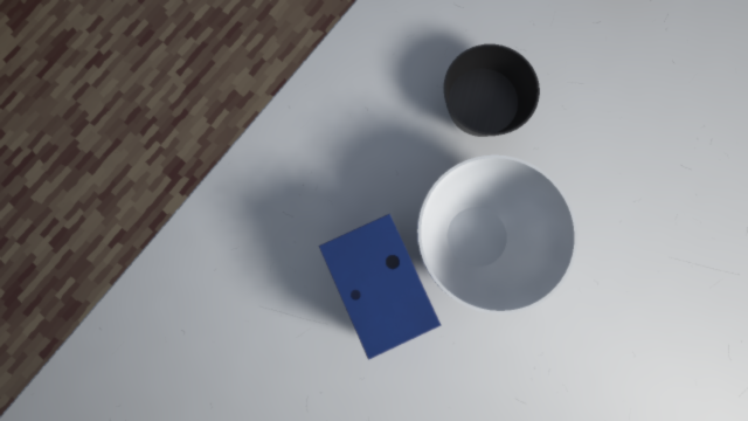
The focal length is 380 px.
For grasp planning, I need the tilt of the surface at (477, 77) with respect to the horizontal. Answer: Approx. 0 deg
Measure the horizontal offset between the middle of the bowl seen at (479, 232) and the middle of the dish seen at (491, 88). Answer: Approx. 0.105 m
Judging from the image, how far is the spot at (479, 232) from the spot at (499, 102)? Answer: Approx. 0.102 m
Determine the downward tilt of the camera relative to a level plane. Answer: Approx. 83 deg
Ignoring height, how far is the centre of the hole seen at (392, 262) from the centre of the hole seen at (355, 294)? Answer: Approx. 0.030 m
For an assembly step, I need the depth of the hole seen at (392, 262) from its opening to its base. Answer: Approx. 0.011 m
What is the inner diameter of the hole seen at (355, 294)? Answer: Approx. 0.006 m
